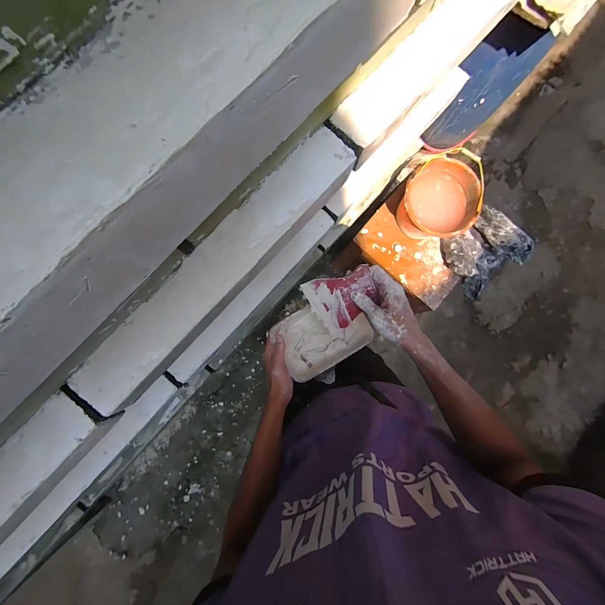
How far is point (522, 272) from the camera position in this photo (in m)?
1.583

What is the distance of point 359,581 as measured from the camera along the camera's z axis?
0.673ft

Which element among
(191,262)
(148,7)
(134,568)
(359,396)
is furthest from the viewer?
(134,568)

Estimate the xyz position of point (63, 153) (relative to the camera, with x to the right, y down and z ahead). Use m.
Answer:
(-0.141, -0.087, 0.157)

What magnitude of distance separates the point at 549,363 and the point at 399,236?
127.8cm

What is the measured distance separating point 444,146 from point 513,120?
26.09 inches

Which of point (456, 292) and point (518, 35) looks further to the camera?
point (456, 292)

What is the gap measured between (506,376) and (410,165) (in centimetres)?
134.6

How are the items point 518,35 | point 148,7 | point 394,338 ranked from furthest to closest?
point 518,35, point 394,338, point 148,7

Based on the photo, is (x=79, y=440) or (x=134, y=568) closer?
(x=79, y=440)

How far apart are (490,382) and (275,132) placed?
175.2cm

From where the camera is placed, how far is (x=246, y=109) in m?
0.180

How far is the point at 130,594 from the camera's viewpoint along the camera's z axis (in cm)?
127.8

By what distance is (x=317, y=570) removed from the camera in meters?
0.238

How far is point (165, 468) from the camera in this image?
1.365 meters

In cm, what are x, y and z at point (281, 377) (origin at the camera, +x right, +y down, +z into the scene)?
(-3.6, 12.8, 44.4)

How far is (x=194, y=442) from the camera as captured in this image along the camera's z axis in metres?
1.385

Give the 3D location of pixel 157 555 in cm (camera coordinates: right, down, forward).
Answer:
(-72.4, 126.9, 130.4)

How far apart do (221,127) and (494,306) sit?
186.3 centimetres

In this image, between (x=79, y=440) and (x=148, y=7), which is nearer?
(x=148, y=7)

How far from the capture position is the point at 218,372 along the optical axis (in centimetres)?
143.9

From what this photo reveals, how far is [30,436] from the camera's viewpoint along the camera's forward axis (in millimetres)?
398

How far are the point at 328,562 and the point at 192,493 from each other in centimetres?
147.9
